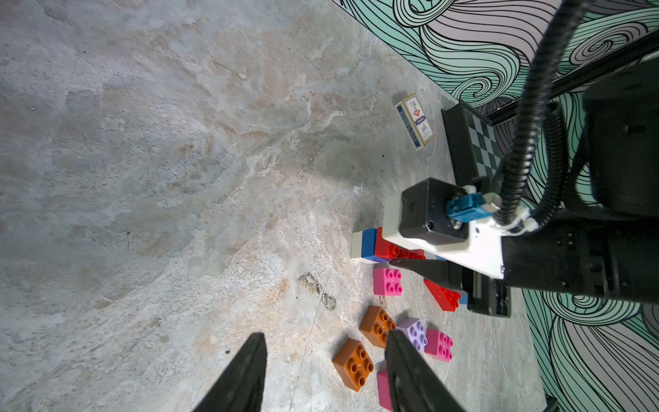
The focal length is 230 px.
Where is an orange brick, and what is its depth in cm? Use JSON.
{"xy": [353, 364], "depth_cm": 23.8}
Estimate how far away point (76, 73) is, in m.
0.18
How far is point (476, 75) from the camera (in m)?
0.60
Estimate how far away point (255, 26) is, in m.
0.29
